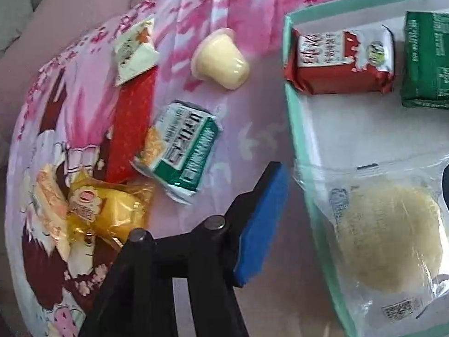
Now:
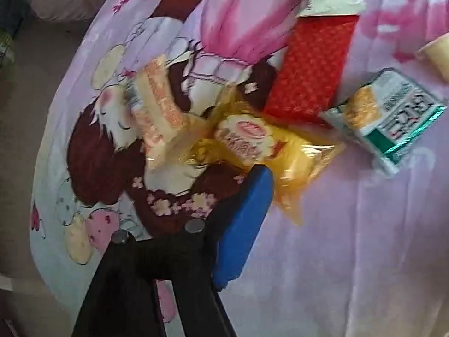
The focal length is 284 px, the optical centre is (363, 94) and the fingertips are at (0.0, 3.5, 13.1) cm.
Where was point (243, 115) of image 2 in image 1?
[82, 186]
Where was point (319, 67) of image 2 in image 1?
[131, 126]
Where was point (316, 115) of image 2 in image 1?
[134, 167]
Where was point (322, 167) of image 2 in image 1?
[142, 209]
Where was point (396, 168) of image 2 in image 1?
[189, 190]
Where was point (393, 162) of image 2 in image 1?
[184, 186]
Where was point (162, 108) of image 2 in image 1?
[52, 205]
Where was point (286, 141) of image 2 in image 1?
[107, 197]
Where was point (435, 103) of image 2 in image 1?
[203, 117]
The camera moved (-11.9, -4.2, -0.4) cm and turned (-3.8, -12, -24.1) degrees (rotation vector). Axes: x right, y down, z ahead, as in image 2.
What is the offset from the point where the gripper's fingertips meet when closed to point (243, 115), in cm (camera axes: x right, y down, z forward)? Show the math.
Match in image 1: (82, 186)
Lens distortion: too large to triangulate
Depth ≈ 17.9 cm
Right of the camera ≈ -8.1 cm
Down from the camera ≈ 1.4 cm
Offset = (right, down, depth) − fingertips = (-8.1, 1.4, 17.9) − (0.0, 3.5, 13.1) = (-8.1, -2.1, 4.8) cm
Would the fingertips close on that exact spot? no
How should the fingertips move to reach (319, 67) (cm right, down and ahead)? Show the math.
Match in image 1: (131, 126)
Lens distortion: too large to triangulate
Depth ≈ 23.2 cm
Right of the camera = (x − centre x) × depth ÷ focal length = (319 − 363) × 23.2 ÷ 284 = -3.6 cm
Down from the camera = (y − centre y) × depth ÷ focal length = (67 − 94) × 23.2 ÷ 284 = -2.2 cm
Offset = (right, down, depth) − fingertips = (-3.6, -2.2, 23.2) − (0.0, 3.5, 13.1) = (-3.6, -5.7, 10.1) cm
Would the fingertips close on that exact spot? no
